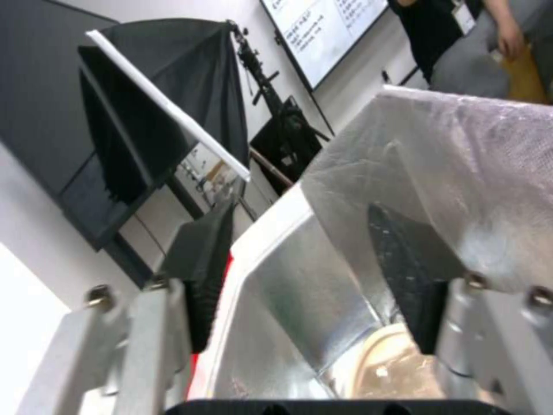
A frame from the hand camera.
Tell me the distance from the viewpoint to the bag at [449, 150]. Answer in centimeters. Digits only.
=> 20.6
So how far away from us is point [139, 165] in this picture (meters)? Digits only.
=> 0.905
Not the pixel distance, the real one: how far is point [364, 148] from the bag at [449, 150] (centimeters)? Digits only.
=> 9.7
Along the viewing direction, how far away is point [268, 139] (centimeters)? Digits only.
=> 258.6
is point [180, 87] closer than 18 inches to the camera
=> nope
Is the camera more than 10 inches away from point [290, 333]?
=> yep
